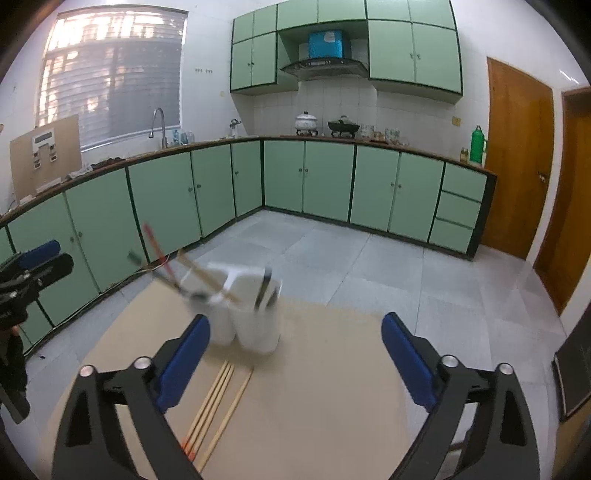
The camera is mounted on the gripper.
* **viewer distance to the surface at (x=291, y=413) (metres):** 0.255
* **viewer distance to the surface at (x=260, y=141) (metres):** 2.046
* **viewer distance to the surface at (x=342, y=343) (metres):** 0.367
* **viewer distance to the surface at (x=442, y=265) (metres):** 1.495
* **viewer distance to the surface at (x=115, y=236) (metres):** 1.067
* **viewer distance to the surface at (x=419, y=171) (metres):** 1.485
